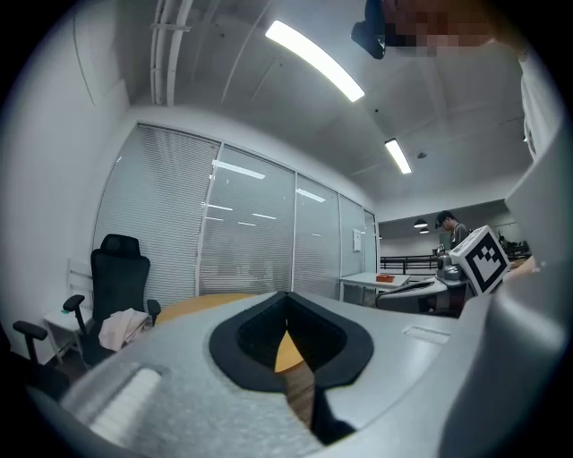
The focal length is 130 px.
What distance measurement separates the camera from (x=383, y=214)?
12.291 feet

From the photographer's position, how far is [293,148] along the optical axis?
2.059 metres

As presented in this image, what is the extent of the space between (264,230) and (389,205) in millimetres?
4155

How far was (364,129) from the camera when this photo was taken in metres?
2.171

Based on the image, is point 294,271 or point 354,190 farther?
point 354,190

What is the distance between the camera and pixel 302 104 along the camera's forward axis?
6.061ft

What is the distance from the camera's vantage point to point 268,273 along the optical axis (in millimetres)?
1529

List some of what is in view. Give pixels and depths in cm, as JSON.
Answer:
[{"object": "table", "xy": [193, 307], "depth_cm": 72.8}]

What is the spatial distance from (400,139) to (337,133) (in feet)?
5.029

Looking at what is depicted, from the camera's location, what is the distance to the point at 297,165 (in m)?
2.053

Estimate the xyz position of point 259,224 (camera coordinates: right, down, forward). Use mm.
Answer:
(-314, -30, 1546)

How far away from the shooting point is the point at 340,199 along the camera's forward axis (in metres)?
2.621

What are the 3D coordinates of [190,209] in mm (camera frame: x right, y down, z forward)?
(-930, -173, 1145)

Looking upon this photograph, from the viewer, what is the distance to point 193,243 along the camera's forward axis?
1.132m

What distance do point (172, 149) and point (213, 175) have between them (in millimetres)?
553

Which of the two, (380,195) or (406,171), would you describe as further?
(380,195)

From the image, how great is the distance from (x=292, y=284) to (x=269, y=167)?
62.77 inches

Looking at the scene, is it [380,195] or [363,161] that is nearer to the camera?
[363,161]
